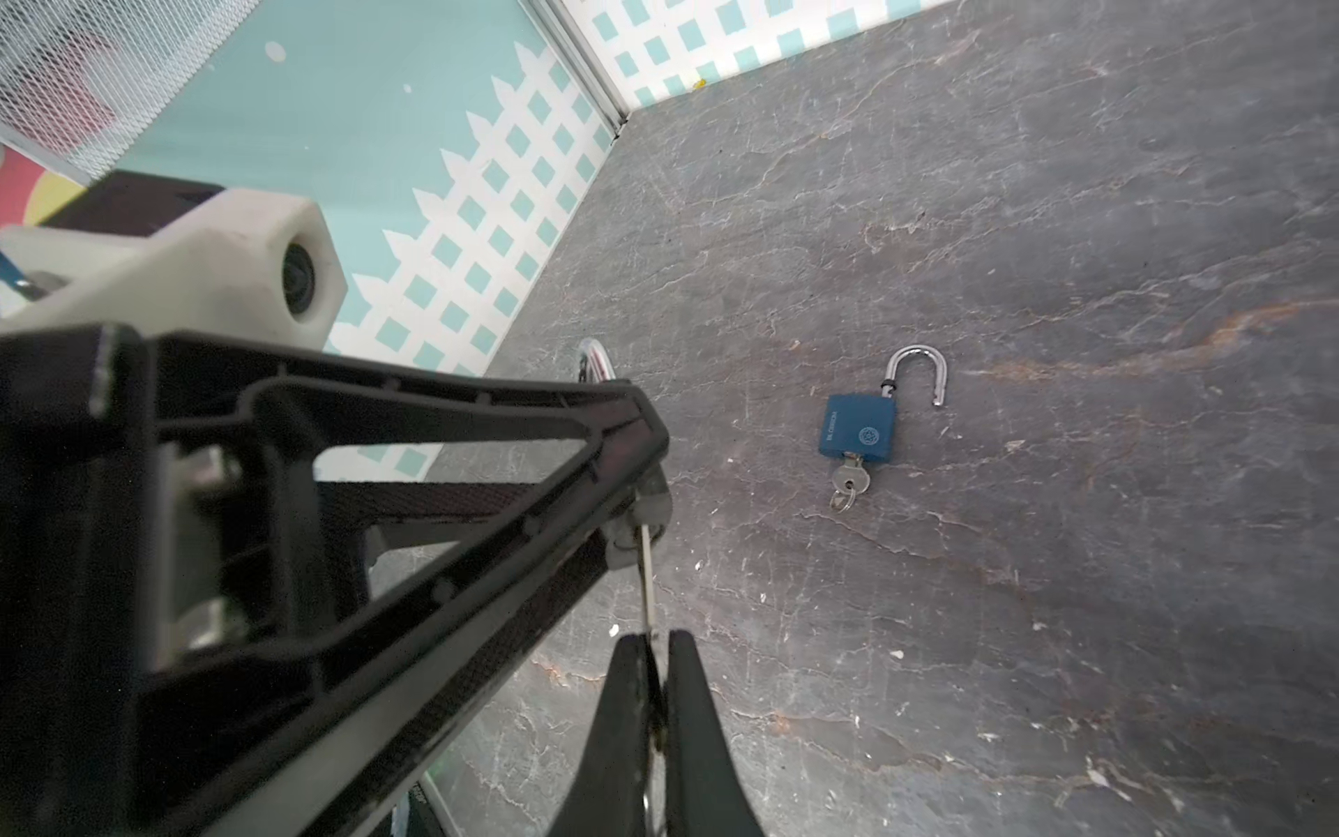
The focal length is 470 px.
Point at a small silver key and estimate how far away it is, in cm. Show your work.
Position in the image: (848, 478)
Edge pixels: (831, 507), (862, 463)
Apparent span = √((862 - 831)² + (507 - 463)²) = 54 px
Physical span ≈ 3.0 cm
Depth = focal length · physical span / apparent span = 470 · 3.0 / 54 = 26.1 cm
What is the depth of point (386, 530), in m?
0.108
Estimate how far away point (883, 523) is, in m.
0.253
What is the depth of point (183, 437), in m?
0.062
